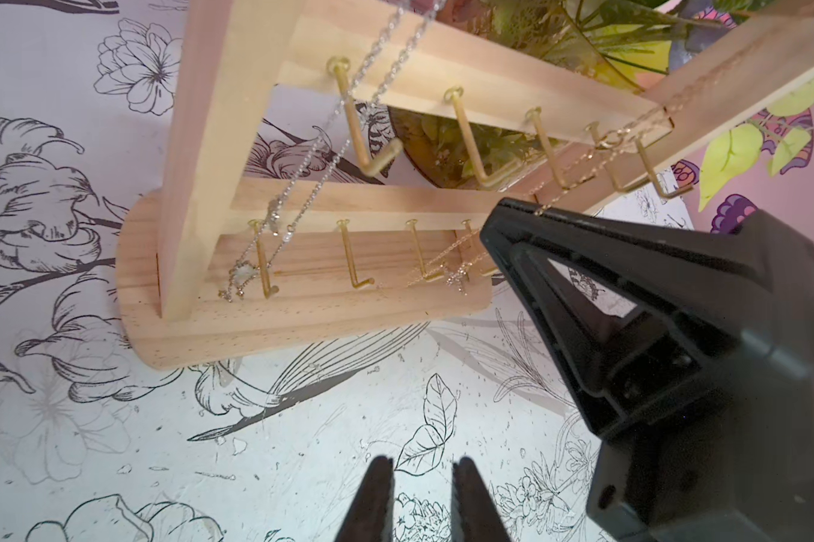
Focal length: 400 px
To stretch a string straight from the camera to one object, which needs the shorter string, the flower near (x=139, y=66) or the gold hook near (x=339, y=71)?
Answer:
The gold hook.
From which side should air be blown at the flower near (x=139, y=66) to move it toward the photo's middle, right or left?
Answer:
Left.
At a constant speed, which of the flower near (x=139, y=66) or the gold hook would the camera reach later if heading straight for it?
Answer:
The flower.
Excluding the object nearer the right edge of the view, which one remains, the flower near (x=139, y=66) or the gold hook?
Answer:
The flower.
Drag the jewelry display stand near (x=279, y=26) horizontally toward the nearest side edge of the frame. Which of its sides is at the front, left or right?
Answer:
Left.
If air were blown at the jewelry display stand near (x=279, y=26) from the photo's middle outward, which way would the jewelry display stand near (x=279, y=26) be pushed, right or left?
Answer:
Left.
